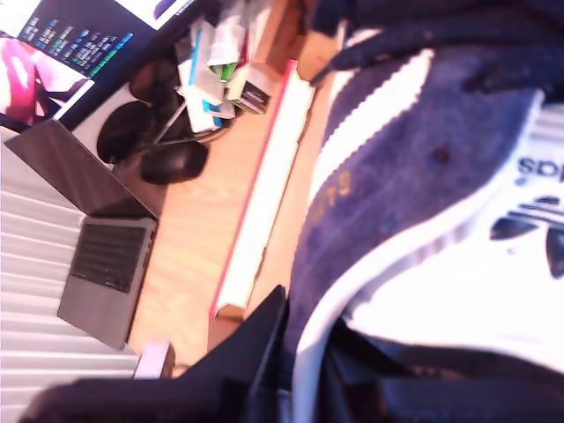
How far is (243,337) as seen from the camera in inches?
3.75

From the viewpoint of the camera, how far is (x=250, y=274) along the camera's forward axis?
49.9cm

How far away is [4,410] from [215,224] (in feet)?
2.12

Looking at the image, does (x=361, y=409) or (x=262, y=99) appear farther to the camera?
(x=262, y=99)

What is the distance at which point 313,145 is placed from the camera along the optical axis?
1.639ft

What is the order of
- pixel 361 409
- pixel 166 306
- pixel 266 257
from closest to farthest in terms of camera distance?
pixel 361 409 < pixel 266 257 < pixel 166 306

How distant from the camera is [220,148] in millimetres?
659

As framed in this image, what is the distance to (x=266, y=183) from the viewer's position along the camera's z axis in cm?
50.5

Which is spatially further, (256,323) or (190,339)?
(190,339)

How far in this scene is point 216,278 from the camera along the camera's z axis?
0.56m

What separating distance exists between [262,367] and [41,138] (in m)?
0.62

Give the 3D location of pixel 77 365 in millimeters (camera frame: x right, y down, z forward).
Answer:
(-471, 346, 905)

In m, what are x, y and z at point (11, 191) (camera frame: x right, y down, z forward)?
(-0.547, -0.040, 0.801)

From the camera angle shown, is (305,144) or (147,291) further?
(147,291)

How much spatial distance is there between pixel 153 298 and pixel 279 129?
13.89 inches

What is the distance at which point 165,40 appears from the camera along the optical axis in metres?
0.56

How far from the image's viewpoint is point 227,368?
8.2cm

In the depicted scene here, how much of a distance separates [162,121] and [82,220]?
0.33 m

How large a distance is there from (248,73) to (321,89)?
0.386 ft

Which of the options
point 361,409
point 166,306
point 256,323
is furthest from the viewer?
point 166,306

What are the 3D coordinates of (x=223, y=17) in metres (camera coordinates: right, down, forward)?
(-0.094, -0.287, 0.594)

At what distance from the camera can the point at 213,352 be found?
0.09 metres

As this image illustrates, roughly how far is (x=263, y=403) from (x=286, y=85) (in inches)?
18.60
